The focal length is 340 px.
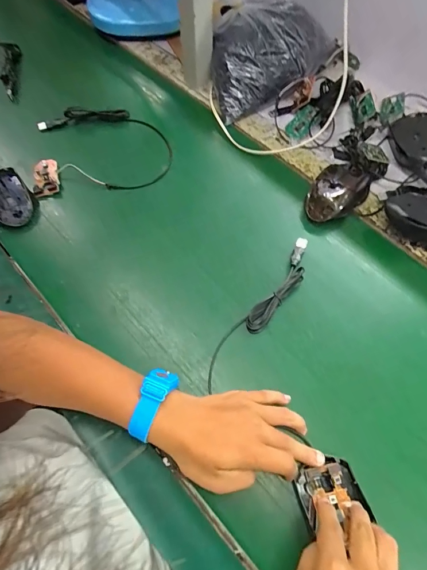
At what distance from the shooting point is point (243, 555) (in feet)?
1.07

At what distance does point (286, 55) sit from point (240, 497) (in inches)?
25.15

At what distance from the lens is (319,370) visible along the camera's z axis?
1.335ft

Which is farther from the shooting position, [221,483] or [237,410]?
[237,410]

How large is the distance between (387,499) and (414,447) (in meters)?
0.06

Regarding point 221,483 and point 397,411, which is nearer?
point 221,483

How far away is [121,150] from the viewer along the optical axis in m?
0.64

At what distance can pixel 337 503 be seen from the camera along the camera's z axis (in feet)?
1.09

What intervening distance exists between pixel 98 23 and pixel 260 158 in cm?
43.8

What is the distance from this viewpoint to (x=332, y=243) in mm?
474

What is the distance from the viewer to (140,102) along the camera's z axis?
0.65 meters

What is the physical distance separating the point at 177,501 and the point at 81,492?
0.17 meters

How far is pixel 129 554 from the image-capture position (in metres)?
0.42

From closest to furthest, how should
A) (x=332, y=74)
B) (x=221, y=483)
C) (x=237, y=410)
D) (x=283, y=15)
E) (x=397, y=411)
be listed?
(x=221, y=483) → (x=237, y=410) → (x=397, y=411) → (x=283, y=15) → (x=332, y=74)

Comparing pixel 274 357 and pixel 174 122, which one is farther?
pixel 174 122

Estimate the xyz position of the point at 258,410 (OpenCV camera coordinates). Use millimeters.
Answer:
(45, 125, 339)

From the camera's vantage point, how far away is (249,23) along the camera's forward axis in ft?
1.83

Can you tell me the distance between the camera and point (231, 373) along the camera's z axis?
0.40m

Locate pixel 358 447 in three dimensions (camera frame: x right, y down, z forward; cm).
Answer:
(16.0, 17.9, 37.6)

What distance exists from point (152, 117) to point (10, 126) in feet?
0.82

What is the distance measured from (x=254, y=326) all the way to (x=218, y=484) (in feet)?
0.59

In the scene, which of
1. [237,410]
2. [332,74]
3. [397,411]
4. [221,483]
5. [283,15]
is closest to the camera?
[221,483]

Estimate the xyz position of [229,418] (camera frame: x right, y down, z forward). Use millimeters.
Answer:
(16, 127, 325)
